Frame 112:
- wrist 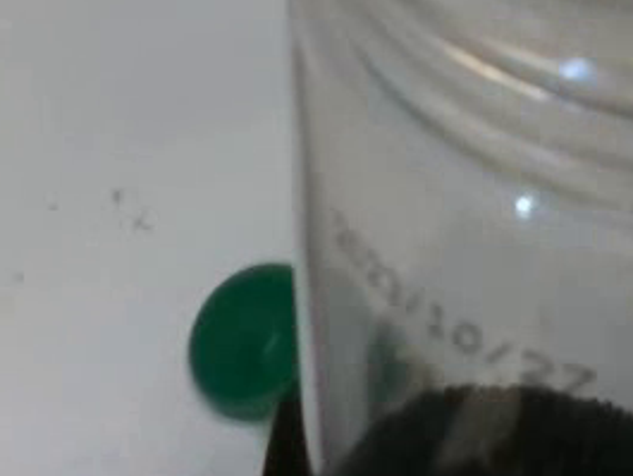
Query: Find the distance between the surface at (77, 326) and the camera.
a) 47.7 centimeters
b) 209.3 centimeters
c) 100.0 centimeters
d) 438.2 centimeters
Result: a) 47.7 centimeters
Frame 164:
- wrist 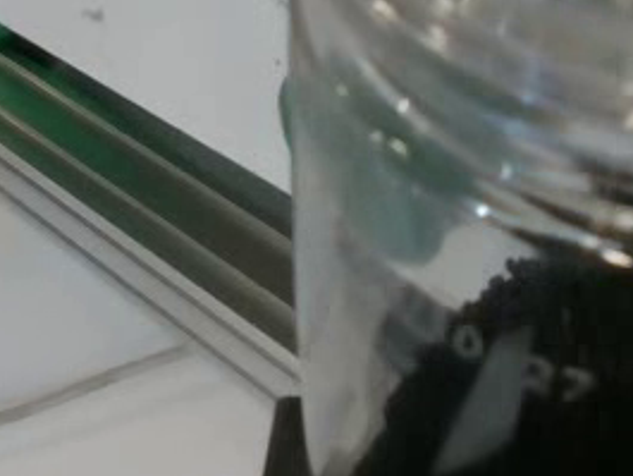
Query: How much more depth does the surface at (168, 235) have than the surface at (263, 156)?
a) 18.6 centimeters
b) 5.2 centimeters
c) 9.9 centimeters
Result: a) 18.6 centimeters
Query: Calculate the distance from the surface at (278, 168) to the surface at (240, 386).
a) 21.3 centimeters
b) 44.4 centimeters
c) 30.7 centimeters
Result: a) 21.3 centimeters
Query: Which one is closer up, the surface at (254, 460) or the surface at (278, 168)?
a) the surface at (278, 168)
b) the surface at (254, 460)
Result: a) the surface at (278, 168)
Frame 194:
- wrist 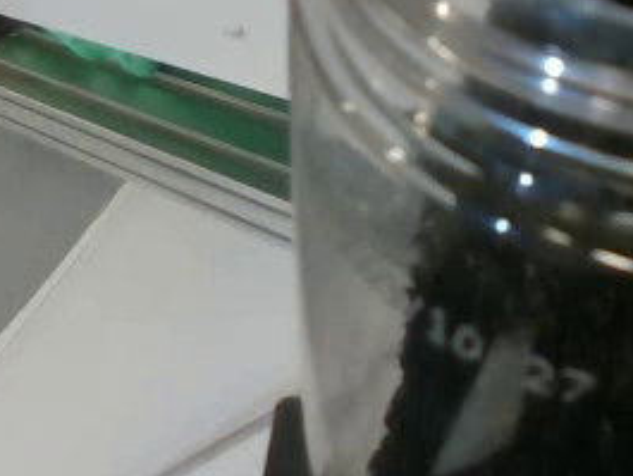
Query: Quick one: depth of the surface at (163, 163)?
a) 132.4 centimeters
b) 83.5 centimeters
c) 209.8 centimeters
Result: b) 83.5 centimeters
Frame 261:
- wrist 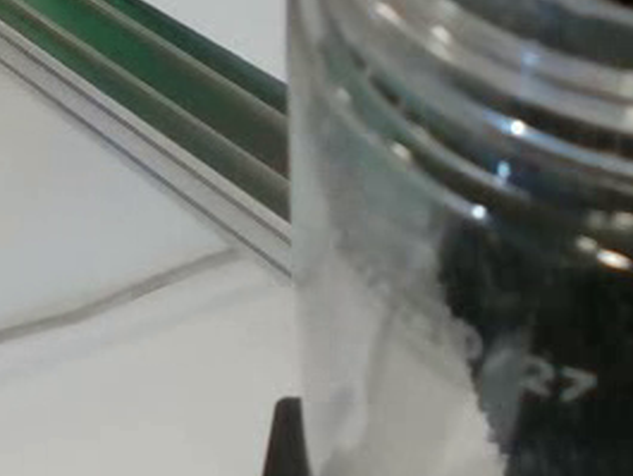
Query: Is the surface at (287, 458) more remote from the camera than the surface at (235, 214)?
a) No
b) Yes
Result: a) No
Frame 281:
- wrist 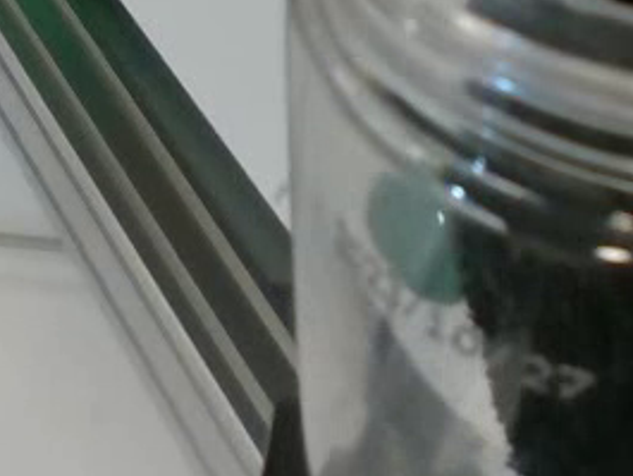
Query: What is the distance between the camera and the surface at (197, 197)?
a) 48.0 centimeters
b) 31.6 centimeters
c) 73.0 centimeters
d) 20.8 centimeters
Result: c) 73.0 centimeters
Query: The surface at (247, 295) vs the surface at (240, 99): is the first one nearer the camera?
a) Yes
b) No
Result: b) No
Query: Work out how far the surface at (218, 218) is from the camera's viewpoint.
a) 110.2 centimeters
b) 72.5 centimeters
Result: b) 72.5 centimeters
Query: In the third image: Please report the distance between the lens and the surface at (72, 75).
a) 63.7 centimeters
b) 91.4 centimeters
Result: b) 91.4 centimeters
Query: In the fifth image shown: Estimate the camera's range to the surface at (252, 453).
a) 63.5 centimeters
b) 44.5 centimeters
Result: a) 63.5 centimeters
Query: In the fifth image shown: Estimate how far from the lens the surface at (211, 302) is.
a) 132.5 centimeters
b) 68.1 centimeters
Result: b) 68.1 centimeters
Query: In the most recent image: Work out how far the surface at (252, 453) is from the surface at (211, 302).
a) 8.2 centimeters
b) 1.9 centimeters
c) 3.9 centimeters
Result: a) 8.2 centimeters
